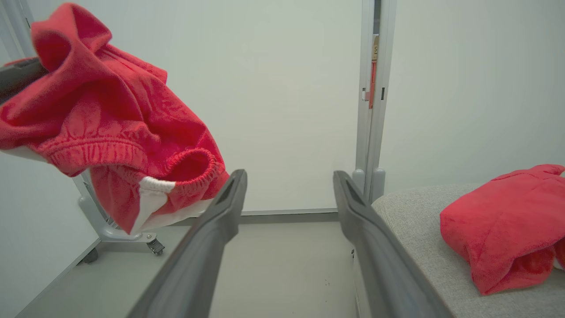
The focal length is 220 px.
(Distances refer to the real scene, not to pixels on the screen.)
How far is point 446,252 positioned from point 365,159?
46.2 cm

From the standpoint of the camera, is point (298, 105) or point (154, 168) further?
point (298, 105)

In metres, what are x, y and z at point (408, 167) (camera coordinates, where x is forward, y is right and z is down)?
(0.716, 0.421, 0.029)

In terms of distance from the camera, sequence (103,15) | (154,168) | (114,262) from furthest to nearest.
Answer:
(114,262)
(103,15)
(154,168)

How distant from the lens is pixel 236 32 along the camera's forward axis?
0.589 meters

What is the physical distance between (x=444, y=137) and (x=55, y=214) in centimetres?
121.1

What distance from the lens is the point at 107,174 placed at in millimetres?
155

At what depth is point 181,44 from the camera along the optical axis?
1.996 ft

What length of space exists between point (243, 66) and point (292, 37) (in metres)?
0.161

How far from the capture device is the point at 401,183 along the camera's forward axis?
2.436ft

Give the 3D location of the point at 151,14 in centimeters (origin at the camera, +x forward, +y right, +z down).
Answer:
(57.9, -36.2, -39.9)

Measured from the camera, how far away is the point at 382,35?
574mm

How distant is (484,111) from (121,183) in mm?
876

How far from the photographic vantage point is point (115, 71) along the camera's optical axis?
0.145 m

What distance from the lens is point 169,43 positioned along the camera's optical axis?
60.8 centimetres

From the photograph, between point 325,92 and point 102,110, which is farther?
point 325,92

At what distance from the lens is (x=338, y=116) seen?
0.667 meters

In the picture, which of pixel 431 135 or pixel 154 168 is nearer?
pixel 154 168

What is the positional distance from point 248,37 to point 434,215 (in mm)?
599

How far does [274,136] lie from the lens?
705mm

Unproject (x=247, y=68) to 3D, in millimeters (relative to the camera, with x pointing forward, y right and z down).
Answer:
(626, -101, -262)

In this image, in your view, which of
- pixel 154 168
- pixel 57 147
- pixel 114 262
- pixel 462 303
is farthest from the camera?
pixel 114 262

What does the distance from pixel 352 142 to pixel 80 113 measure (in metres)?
0.668
